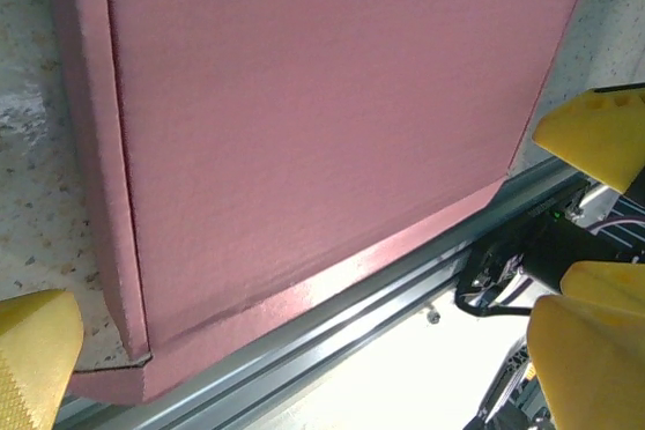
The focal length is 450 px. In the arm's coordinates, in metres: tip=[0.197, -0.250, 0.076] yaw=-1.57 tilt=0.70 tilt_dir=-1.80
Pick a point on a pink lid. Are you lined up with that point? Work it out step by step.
Pink lid: at (319, 72)
Going straight down, the gripper lands at: (201, 208)
Gap right in the image ≈ 0.040 m
Gap up in the image ≈ 0.028 m
Image right, in the arm's axes = (cos(yaw), sin(yaw)) = (cos(-1.57), sin(-1.57)) = (0.001, -1.000)
Image up, in the arm's axes = (-sin(yaw), cos(yaw)) = (1.000, 0.001)
Move = gap right × image right + gap up × image up = 0.040 × (0.001, -1.000) + 0.028 × (1.000, 0.001) = (0.028, -0.040) m
New position = tip + move = (0.197, -0.250) + (0.028, -0.040) = (0.225, -0.290) m
Length of the move = √(0.028² + (-0.040)²) = 0.049 m
Lined up (within 0.02 m)? 0.049 ≥ 0.02, so no
